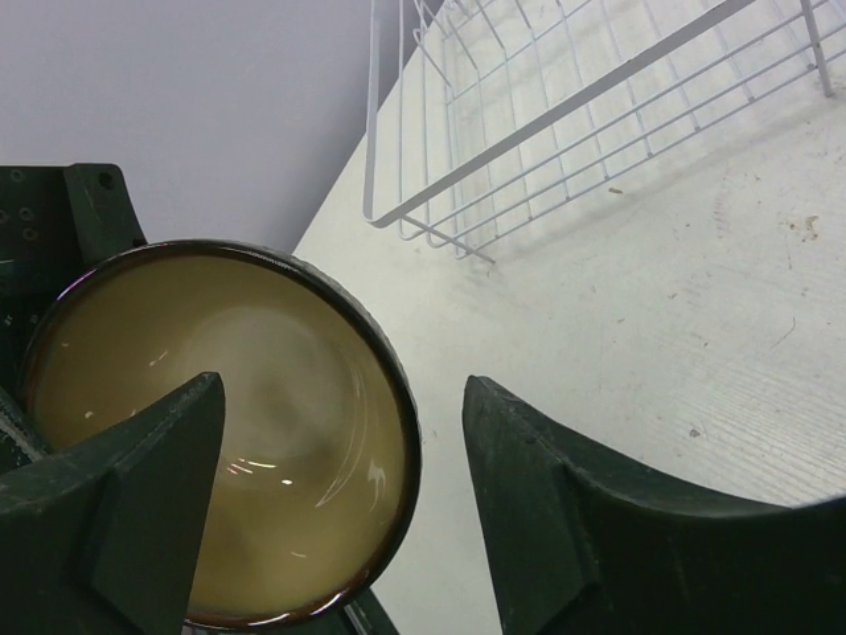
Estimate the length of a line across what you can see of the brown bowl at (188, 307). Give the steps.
True size ≈ 11.0 cm
Edge pixels: (114, 257), (368, 584)
Size in pixels = √((368 - 114)² + (584 - 257)²) = 414 px
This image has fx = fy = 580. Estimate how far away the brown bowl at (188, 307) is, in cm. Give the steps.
Distance from the camera = focal length · true size / size in pixels = 580 · 11.0 / 414 = 15.4 cm
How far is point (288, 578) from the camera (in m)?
0.164
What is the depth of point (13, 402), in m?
0.156
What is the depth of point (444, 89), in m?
0.633
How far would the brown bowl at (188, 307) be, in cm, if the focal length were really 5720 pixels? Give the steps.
Distance from the camera = focal length · true size / size in pixels = 5720 · 11.0 / 414 = 152.0 cm
